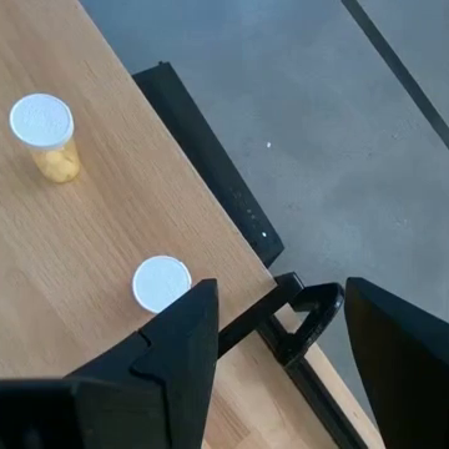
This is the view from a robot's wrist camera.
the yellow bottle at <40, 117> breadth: 2.3 centimetres
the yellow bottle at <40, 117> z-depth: 18.4 centimetres
